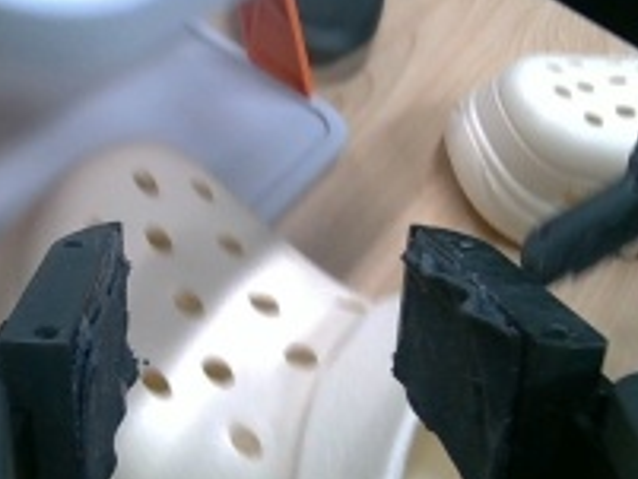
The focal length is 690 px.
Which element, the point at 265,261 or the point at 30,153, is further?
the point at 30,153

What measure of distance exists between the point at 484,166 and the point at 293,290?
0.596ft

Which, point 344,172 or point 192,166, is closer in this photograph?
point 192,166

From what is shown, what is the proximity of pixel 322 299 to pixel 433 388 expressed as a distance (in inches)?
3.72

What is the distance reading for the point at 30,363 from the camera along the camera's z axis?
0.221ft

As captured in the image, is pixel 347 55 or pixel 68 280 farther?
pixel 347 55

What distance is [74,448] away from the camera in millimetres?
70

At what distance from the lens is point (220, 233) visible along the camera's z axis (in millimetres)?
200

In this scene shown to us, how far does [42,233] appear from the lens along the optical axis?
184 mm

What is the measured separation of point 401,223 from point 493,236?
0.05m

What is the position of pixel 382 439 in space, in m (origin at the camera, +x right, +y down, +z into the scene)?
(0.013, 0.044, 0.154)

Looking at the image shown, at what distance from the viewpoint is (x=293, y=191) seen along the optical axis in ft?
1.06

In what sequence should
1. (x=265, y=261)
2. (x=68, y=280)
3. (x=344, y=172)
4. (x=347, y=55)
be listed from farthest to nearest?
(x=347, y=55) > (x=344, y=172) > (x=265, y=261) > (x=68, y=280)

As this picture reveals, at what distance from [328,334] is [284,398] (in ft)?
0.07

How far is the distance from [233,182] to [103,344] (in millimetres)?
234

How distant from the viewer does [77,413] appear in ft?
0.23

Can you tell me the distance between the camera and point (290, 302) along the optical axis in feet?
0.62

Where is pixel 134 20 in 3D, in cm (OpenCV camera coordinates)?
(-2.8, -3.3, 10.2)

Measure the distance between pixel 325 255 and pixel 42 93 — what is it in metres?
0.15

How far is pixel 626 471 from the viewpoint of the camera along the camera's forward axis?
0.07m

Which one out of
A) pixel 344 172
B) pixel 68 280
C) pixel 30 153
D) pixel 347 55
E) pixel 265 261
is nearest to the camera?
pixel 68 280

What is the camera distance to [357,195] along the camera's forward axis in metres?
0.35

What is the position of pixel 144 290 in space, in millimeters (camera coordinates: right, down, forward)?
(-47, 14, 180)
